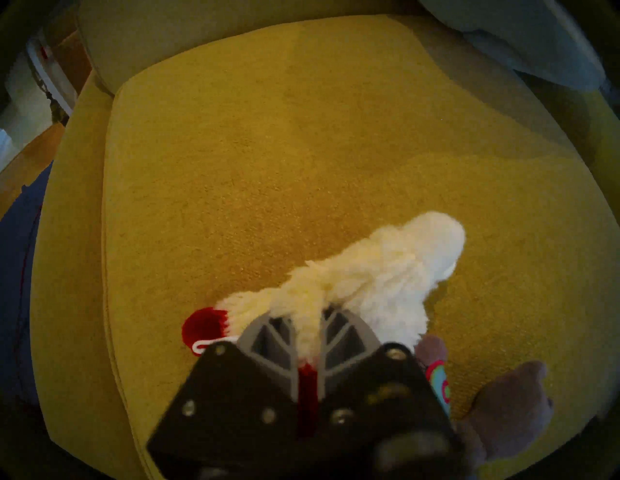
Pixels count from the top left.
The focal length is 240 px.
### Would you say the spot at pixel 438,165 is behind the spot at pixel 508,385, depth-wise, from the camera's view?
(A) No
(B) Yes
B

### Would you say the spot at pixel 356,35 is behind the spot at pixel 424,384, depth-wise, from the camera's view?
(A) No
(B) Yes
B

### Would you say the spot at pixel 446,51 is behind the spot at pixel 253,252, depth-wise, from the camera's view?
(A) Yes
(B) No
A

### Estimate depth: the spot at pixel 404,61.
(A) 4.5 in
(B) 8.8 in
B

